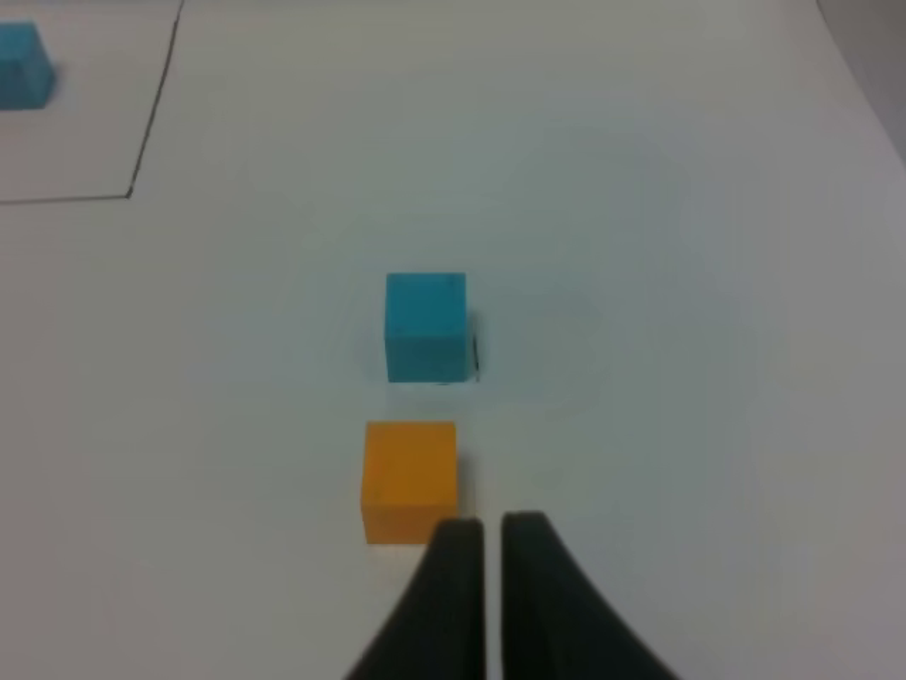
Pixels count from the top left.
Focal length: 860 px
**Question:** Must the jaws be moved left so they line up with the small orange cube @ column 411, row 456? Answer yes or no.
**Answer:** yes

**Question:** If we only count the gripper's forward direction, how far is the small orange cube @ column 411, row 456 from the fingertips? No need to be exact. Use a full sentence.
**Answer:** Moving straight along its axis, the tool tip reaches the level of the small orange cube @ column 411, row 456 after 23 centimeters.

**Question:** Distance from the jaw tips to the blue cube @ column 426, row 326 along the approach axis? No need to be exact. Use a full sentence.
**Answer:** The approach depth from the fingertips to the blue cube @ column 426, row 326 is about 29 centimeters.

